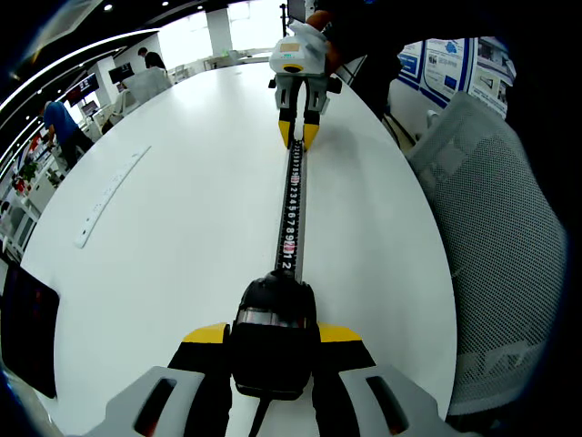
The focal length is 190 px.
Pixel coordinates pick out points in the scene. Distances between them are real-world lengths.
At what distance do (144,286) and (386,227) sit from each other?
0.30m

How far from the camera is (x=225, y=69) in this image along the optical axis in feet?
3.36

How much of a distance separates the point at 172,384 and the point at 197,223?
20.6cm

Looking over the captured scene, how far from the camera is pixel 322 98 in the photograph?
9.27 inches

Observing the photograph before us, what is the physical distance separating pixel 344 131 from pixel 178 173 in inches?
13.12

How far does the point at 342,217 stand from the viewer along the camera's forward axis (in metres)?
0.23

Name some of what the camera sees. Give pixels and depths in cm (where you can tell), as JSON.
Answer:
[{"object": "grey mesh chair", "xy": [500, 247]}, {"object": "case", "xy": [272, 333], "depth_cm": 8.3}]

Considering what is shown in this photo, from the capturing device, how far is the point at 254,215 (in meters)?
0.23

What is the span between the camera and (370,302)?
0.556 ft

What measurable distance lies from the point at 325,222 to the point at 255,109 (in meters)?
0.39

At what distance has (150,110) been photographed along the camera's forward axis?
616mm

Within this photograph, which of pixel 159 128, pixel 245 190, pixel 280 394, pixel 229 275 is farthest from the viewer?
pixel 159 128

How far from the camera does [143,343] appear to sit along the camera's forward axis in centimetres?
14.6

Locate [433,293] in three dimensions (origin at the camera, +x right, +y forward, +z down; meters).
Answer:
(0.177, 0.166, 0.070)

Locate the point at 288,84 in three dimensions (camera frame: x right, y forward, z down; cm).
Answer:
(1.3, 23.9, -23.2)

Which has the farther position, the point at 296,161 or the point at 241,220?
the point at 296,161

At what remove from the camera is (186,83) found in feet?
2.92

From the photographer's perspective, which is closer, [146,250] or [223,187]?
[146,250]
